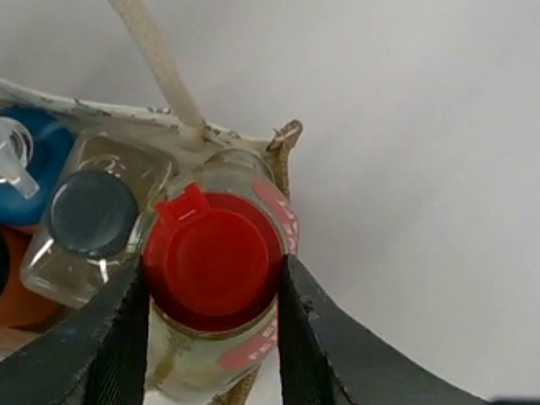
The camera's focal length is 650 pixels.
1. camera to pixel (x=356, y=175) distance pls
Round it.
About 17 in.
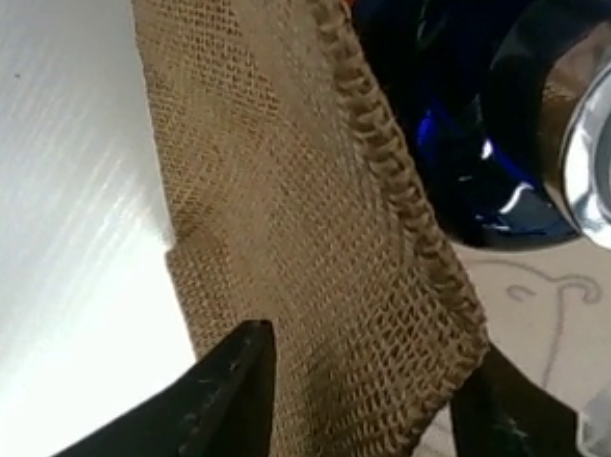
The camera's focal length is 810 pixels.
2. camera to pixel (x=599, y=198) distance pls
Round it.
About 3 in.
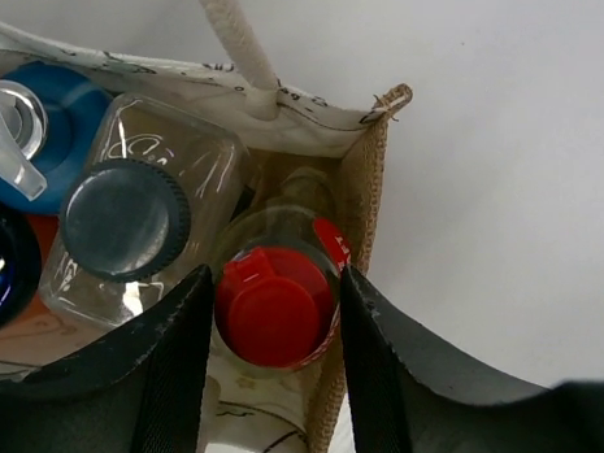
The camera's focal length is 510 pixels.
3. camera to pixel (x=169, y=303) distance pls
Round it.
About 4 in.
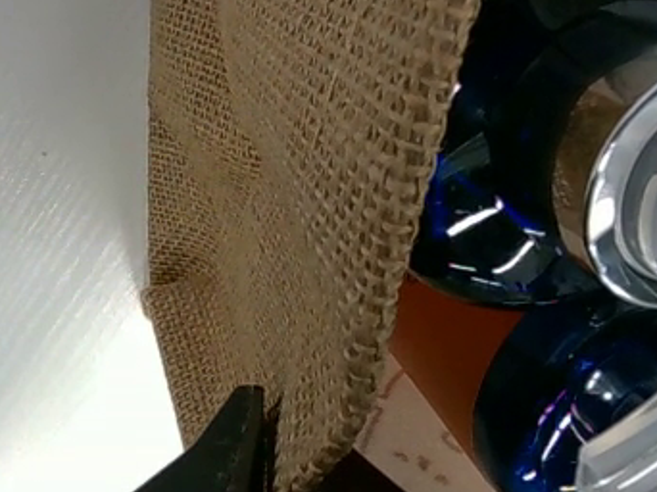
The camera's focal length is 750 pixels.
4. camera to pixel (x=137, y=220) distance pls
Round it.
About 9 in.
